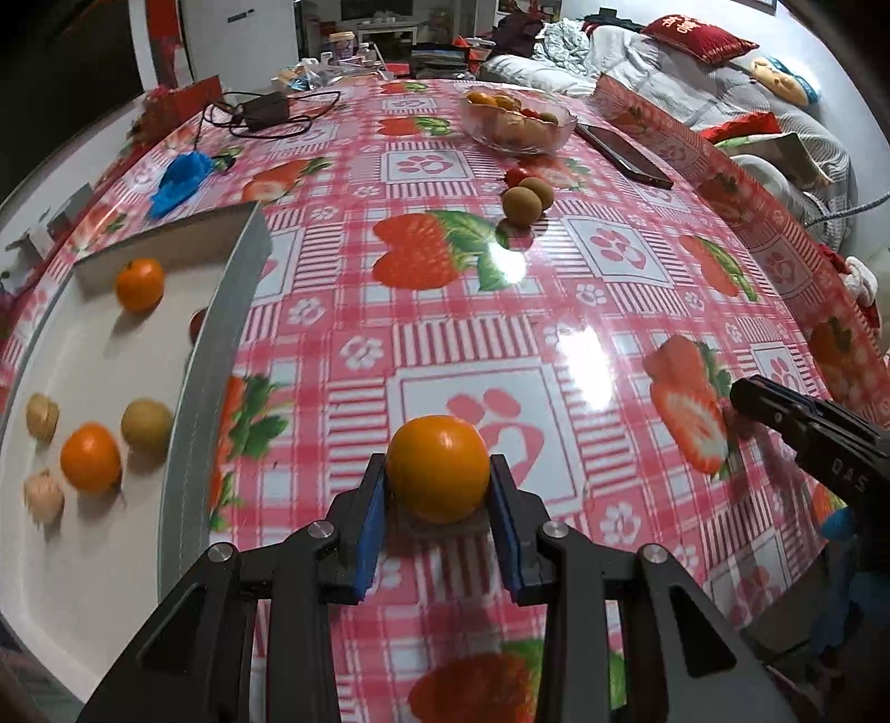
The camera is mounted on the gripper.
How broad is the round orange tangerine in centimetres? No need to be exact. 3
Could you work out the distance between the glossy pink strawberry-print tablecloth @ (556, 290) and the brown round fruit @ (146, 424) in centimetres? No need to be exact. 21
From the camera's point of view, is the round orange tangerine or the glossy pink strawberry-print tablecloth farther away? glossy pink strawberry-print tablecloth
